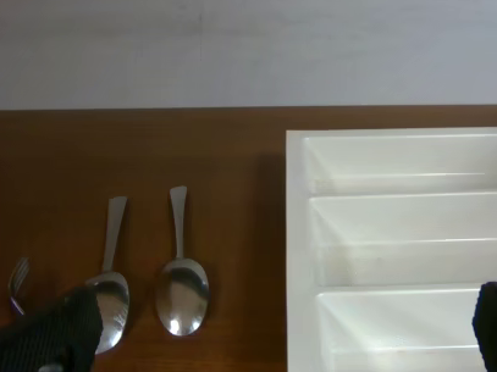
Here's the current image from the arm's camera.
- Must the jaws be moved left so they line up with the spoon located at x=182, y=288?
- Yep.
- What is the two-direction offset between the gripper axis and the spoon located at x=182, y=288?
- 8.2 cm left, 14.3 cm down.
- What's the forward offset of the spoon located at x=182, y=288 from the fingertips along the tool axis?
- 15.7 cm.
